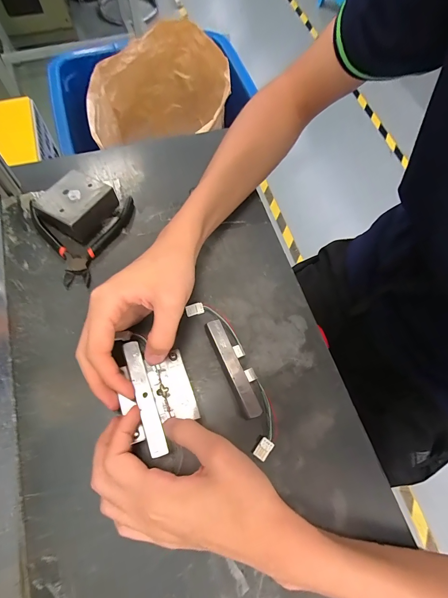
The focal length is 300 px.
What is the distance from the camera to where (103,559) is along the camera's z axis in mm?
215

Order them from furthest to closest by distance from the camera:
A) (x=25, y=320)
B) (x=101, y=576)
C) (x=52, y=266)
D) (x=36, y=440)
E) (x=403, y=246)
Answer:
(x=403, y=246), (x=52, y=266), (x=25, y=320), (x=36, y=440), (x=101, y=576)

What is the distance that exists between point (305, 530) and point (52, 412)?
225 millimetres

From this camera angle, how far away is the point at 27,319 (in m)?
0.297

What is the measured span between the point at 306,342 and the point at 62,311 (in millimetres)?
248

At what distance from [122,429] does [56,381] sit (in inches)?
3.81

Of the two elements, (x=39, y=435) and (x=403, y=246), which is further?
(x=403, y=246)

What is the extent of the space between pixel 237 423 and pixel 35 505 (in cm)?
17.8

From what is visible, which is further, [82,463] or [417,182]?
[417,182]

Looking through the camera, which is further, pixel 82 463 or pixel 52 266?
pixel 52 266

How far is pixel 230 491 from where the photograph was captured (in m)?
0.188

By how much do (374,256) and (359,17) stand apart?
28.9cm

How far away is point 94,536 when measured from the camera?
222 mm

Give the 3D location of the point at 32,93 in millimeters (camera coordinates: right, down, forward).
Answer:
(-1197, -1263, 2003)

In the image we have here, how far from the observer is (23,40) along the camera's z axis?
211.8cm

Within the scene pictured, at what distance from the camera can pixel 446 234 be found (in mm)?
326

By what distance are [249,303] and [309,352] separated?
79mm

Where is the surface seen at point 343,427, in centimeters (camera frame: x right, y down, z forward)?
(11.1, 12.0, 27.4)

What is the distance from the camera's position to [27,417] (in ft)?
0.845

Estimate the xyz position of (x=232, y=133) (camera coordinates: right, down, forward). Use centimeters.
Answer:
(1.0, -18.2, 35.8)

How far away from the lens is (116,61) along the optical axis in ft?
2.369

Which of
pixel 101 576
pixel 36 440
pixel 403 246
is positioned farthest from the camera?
pixel 403 246

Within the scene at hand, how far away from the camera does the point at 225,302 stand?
321mm
